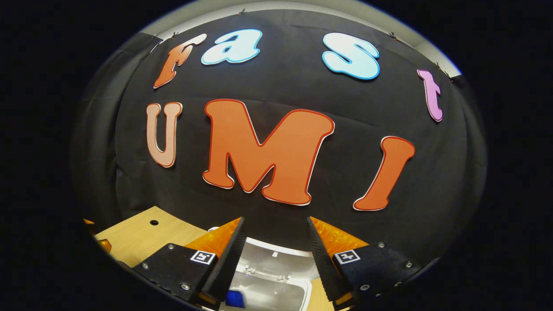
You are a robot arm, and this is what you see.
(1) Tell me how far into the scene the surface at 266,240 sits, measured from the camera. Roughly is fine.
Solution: 17 inches
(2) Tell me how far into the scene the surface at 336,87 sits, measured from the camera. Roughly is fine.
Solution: 12 inches
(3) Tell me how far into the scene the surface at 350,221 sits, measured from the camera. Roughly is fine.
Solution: 15 inches
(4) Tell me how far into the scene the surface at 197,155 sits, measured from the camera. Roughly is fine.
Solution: 16 inches
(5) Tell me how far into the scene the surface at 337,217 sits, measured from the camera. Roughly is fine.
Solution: 15 inches
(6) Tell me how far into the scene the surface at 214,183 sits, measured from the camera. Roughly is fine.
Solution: 16 inches
